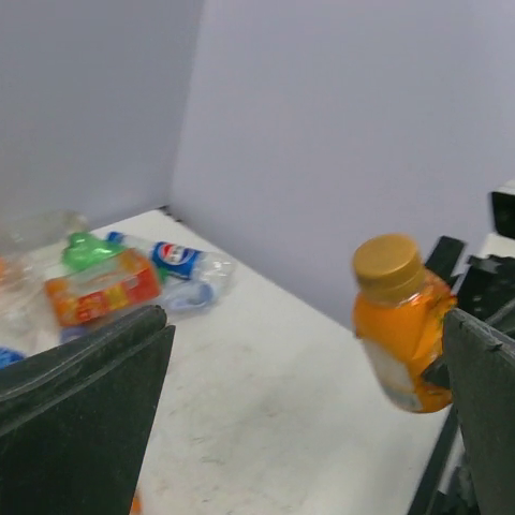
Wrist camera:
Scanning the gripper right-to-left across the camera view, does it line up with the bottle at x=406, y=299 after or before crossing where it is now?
before

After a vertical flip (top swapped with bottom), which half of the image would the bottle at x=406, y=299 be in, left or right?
right

